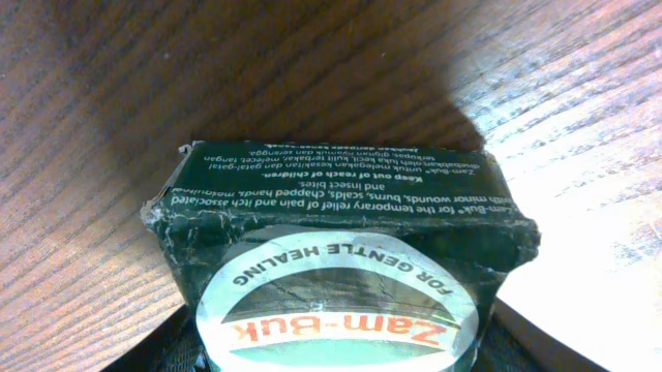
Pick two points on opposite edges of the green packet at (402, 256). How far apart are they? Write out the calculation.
Physical span ≈ 6.1 cm
Opposite edges: (164, 255), (531, 258)
Apparent span = √((531 - 164)² + (258 - 255)²) = 367 px
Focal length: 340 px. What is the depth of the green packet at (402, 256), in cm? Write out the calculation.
Depth = focal length × physical span / apparent span = 340 × 6.1 / 367 = 5.7 cm
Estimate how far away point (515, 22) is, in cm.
5.8
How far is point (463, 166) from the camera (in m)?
0.065
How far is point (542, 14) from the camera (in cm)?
5.7
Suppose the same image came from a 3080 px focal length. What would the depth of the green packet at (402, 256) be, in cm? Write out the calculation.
Depth = focal length × physical span / apparent span = 3080 × 6.1 / 367 = 51.2 cm
